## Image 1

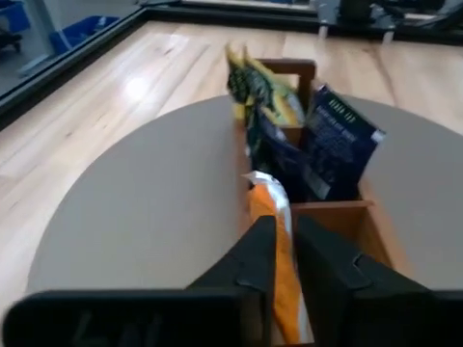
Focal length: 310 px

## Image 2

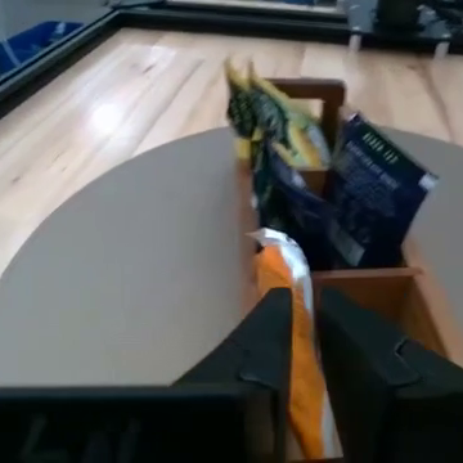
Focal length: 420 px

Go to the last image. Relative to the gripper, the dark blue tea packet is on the right.
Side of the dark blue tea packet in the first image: right.
